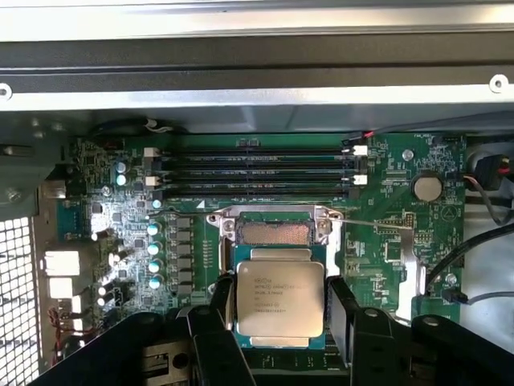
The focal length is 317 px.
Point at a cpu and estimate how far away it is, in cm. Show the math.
Location: (280, 299)
Edge pixels: (279, 344), (280, 249)
Span in the image = sqrt((280 - 279)**2 + (344 - 249)**2) = 95 px
Actual span ~ 4.2 cm
Distance = focal length * actual span / span in the image = 317 * 4.2 / 95 = 14.0 cm
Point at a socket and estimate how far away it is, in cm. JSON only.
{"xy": [277, 233], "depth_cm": 23.8}
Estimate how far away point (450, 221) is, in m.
0.240
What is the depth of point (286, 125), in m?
0.205
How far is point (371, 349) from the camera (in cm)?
8.4
